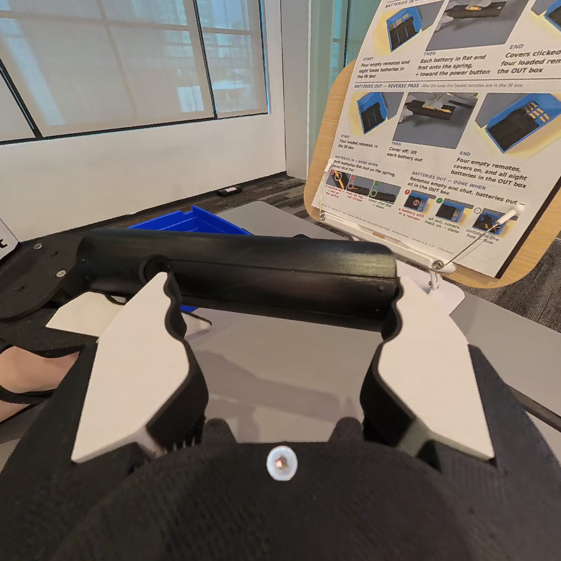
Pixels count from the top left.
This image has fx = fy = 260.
pixel (92, 67) depth from viewpoint: 2.1 metres.
camera range to pixel (344, 274): 0.1 metres.
viewer distance to pixel (70, 117): 2.1 metres.
pixel (534, 297) camera depth: 1.5 metres.
